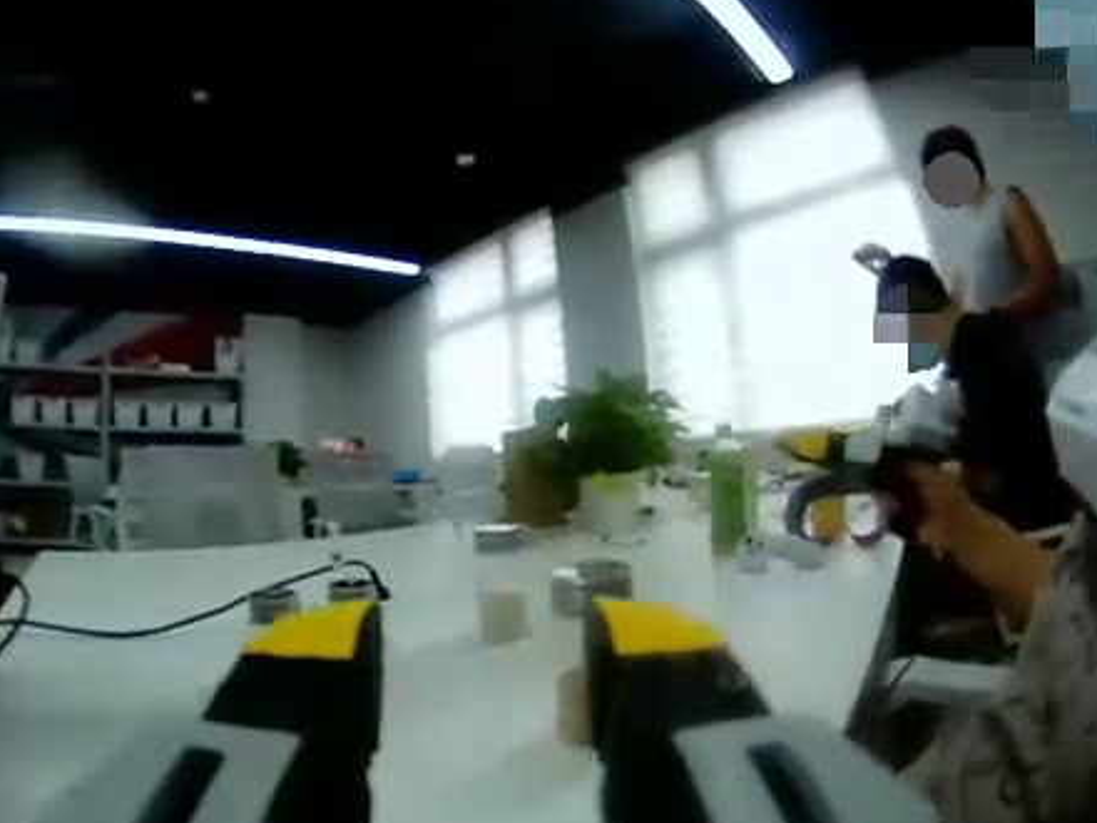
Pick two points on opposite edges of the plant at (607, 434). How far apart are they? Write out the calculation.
Physical size ≈ 28.2 cm
Endpoints: (570, 461), (668, 393)
Apparent size = √((668 - 570)² + (461 - 393)²) = 119 px
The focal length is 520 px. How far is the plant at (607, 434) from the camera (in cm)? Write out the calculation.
Distance = focal length · physical size / apparent size = 520 · 28.2 / 119 = 123.2 cm
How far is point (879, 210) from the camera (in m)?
1.869
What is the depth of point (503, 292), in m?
4.043
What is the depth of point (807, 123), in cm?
212.3
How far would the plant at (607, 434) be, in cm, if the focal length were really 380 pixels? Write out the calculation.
Distance = focal length · physical size / apparent size = 380 · 28.2 / 119 = 90.1 cm
